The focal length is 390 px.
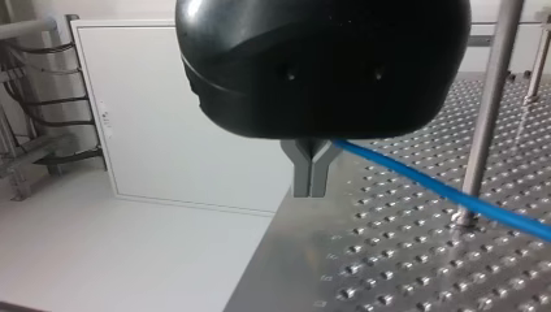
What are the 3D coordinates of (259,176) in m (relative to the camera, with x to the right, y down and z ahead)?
(-0.075, 0.028, 1.422)

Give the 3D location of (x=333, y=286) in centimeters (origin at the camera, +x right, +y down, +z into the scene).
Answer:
(3.0, 6.7, 22.4)

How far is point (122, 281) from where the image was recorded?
1.199 metres

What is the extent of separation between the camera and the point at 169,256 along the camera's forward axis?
1.296 metres

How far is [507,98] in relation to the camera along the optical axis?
53.4cm

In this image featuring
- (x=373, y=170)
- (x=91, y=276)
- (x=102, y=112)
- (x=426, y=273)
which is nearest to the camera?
(x=426, y=273)

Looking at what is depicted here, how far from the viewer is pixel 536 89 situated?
0.514m

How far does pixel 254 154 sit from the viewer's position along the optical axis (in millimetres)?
1388

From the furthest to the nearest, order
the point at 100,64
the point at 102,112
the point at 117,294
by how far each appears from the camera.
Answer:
the point at 102,112, the point at 100,64, the point at 117,294

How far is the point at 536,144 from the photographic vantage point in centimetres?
39.2

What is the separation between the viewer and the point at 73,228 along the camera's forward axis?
147.3 centimetres

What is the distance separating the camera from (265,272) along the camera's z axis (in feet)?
0.775

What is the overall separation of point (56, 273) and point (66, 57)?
0.927 metres

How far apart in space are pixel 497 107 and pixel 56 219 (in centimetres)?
165.0

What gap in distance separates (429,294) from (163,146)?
1.370m

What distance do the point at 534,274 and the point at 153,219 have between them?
1426 millimetres

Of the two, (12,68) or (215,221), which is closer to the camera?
(215,221)

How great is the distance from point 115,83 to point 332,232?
1346 mm

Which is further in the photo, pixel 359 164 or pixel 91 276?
pixel 91 276

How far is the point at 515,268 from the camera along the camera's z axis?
0.765 ft

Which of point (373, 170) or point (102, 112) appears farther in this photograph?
point (102, 112)

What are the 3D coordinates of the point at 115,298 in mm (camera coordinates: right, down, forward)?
(-475, 374, 1141)

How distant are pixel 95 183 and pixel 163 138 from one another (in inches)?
21.22
